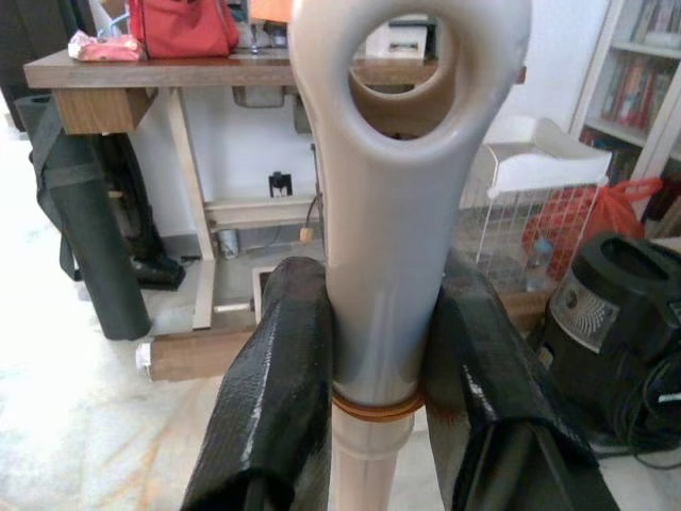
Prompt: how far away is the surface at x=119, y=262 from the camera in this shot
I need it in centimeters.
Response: 110.3

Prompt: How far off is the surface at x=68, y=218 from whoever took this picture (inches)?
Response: 39.4

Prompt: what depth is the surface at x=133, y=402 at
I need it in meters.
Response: 1.049

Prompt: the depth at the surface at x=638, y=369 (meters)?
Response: 0.840

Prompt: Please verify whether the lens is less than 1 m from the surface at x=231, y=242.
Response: No.

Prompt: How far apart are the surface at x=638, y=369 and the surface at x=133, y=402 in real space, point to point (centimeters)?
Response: 111.4

